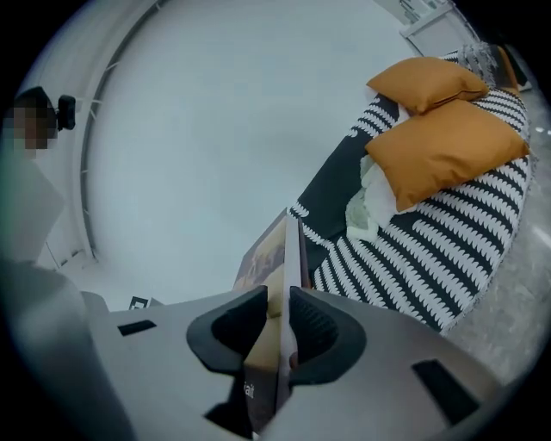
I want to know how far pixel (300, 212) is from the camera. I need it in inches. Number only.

26.5

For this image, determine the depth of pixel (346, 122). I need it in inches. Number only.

21.4

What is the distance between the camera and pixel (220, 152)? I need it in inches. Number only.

24.0

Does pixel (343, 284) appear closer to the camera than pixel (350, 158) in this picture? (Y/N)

Y

